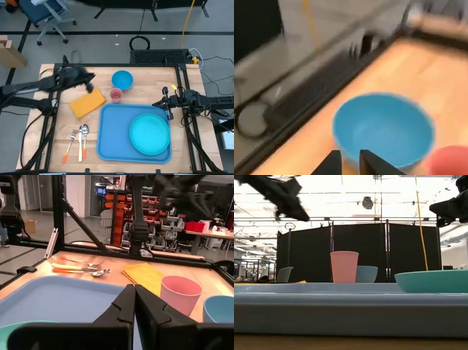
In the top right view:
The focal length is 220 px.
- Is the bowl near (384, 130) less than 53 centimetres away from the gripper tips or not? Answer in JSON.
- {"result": true}
